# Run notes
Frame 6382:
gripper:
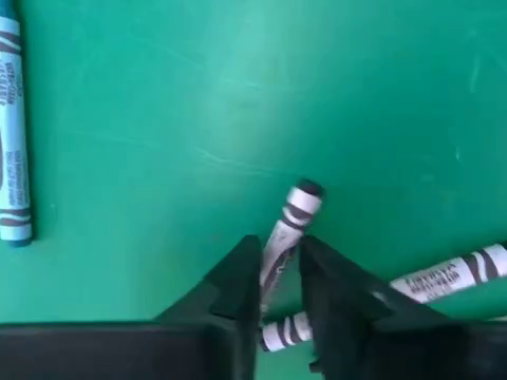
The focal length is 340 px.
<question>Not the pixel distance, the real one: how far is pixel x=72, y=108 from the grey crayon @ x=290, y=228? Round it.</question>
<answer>9 centimeters</answer>
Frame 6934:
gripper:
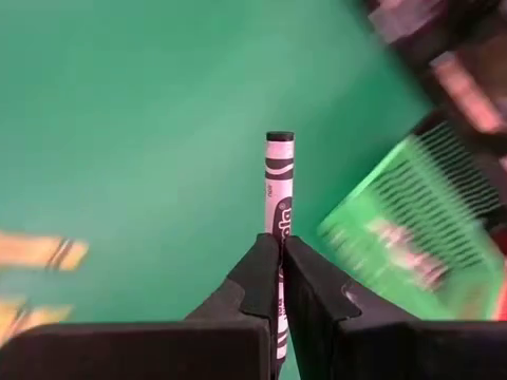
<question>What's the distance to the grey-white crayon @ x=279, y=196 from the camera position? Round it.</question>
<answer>10 centimeters</answer>
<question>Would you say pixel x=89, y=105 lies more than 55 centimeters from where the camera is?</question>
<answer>No</answer>
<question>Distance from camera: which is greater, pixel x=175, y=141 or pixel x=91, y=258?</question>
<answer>Pixel x=175, y=141</answer>
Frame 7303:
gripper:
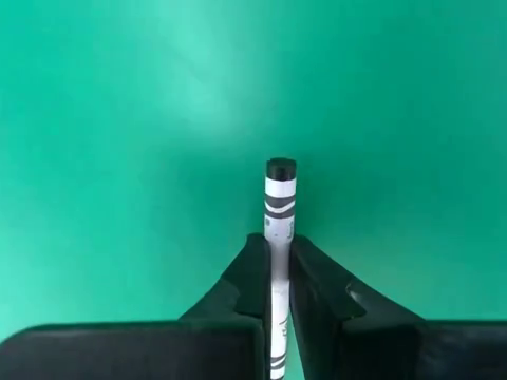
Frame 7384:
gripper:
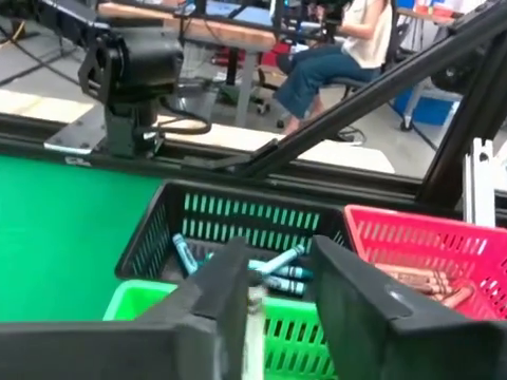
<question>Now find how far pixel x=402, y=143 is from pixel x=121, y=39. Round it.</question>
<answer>282 centimeters</answer>
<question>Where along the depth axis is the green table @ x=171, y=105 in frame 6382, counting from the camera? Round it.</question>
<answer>12 centimeters</answer>
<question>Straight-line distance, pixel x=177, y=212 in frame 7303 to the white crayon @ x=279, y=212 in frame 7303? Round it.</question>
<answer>4 centimeters</answer>
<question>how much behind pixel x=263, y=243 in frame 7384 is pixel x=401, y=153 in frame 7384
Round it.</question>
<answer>227 centimeters</answer>
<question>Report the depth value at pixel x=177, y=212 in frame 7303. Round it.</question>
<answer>12 centimeters</answer>
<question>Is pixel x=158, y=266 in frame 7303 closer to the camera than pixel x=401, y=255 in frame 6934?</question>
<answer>Yes</answer>
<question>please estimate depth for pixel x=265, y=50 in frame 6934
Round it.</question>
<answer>35 centimeters</answer>
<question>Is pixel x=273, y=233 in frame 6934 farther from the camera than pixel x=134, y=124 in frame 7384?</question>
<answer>No</answer>
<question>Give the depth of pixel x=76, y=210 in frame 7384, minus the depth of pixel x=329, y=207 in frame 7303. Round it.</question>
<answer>20 centimeters</answer>
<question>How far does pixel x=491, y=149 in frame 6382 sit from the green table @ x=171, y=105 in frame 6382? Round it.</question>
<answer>10 centimeters</answer>
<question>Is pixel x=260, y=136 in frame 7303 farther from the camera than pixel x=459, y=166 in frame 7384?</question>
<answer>No</answer>
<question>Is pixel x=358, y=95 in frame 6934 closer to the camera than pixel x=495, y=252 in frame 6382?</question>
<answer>No</answer>
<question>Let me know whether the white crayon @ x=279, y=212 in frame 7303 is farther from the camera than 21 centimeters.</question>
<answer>No</answer>
